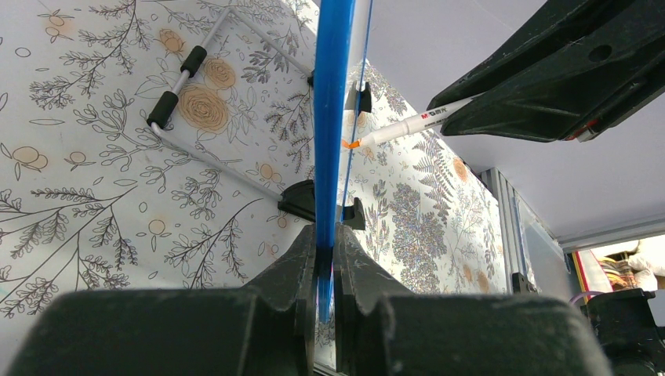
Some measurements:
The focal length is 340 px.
<question>Tell me how much farther the gripper must advance to line up with the white marker. Roughly is fine.</question>
<answer>about 68 millimeters</answer>
<question>is the white marker left of the jaws
Answer yes or no.</question>
<answer>no</answer>
